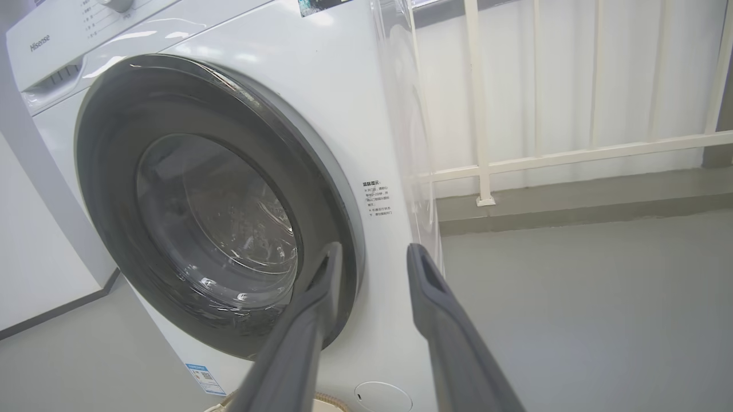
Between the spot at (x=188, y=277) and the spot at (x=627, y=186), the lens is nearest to the spot at (x=188, y=277).
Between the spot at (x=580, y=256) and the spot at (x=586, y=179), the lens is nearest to the spot at (x=580, y=256).
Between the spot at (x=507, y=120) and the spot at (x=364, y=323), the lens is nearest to the spot at (x=364, y=323).
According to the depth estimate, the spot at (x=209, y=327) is 49.0 cm from the camera.
